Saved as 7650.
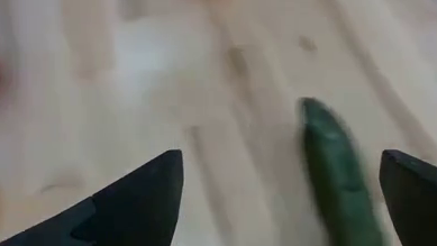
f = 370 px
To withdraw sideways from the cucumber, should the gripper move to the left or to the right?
left
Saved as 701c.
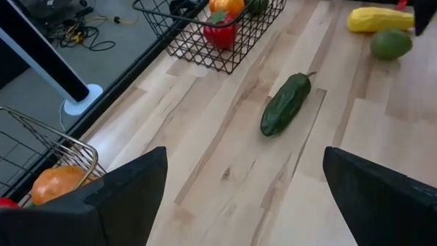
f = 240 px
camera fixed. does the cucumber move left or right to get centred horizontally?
left
